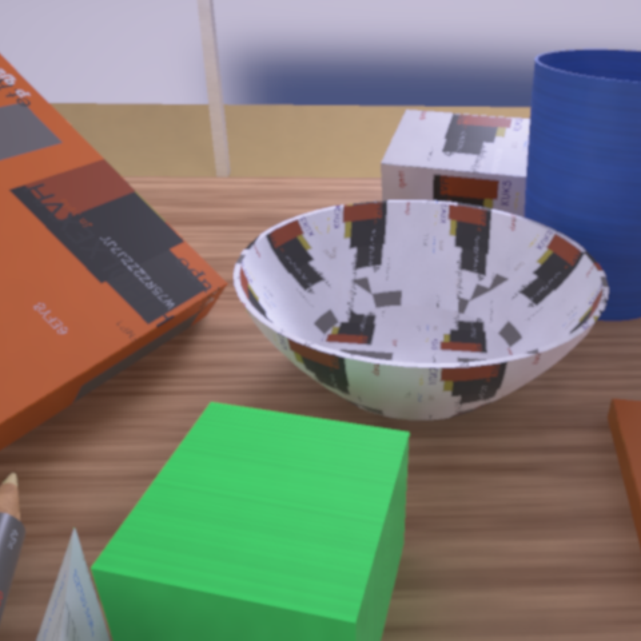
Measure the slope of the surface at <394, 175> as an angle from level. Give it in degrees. 77°
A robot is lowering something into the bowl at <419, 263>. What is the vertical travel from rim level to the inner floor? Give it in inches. 1.8 inches
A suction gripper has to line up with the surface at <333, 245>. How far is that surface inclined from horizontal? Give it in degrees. 58°
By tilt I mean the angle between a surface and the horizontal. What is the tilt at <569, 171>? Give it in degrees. 86°
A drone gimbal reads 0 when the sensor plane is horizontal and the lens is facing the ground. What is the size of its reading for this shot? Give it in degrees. 60°
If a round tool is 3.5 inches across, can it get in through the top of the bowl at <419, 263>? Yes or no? yes
